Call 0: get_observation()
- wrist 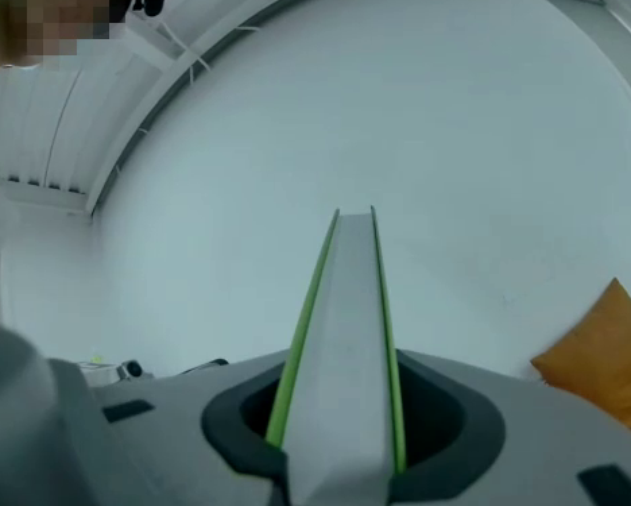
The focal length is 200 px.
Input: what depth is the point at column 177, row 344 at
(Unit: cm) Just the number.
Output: 100.0
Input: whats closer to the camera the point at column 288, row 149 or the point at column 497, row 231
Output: point at column 497, row 231
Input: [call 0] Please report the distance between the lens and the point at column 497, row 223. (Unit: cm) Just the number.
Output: 41.7
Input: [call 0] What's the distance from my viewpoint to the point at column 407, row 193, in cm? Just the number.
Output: 53.0
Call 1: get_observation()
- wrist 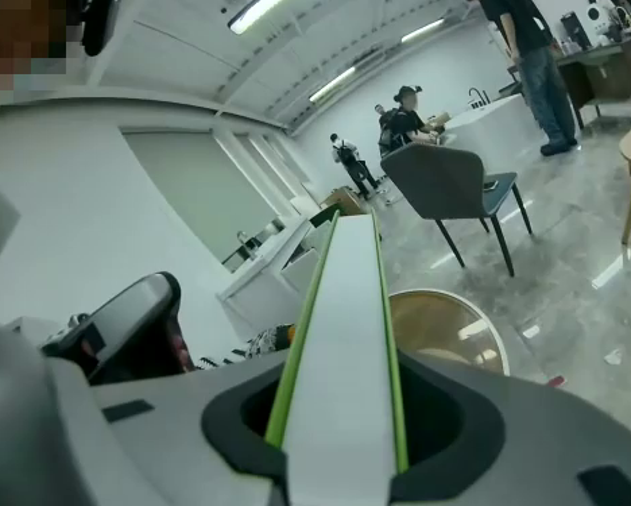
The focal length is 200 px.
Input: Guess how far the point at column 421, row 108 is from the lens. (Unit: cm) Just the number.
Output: 390.1
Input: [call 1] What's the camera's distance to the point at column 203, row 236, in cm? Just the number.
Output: 180.0
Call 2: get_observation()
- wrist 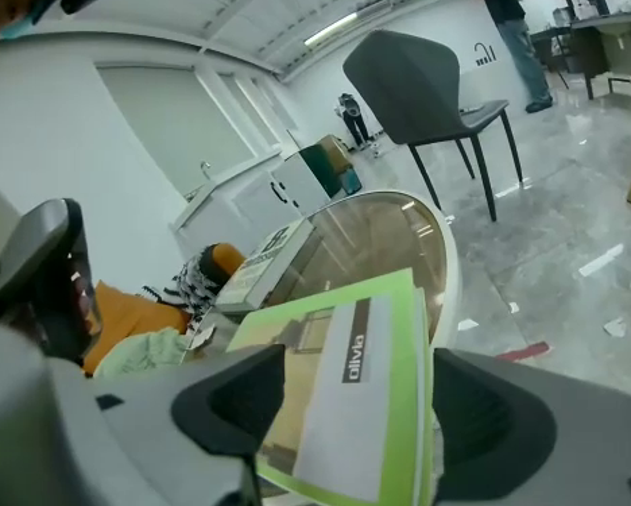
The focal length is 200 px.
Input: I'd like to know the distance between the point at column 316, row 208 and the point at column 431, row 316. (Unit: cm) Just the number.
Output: 154.0
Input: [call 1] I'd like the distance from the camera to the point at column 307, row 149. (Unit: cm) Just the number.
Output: 498.1
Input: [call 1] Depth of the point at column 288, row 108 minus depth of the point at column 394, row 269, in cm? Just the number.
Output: 233.6
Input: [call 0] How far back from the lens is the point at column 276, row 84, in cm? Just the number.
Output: 77.3
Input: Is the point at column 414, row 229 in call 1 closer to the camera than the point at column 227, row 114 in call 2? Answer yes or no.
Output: yes
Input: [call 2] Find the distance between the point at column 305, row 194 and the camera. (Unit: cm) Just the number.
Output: 158.0
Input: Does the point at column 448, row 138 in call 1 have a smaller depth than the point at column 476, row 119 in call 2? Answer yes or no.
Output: no
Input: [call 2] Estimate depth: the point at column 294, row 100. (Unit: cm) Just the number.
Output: 427.9
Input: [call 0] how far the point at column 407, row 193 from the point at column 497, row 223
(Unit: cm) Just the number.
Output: 27.2
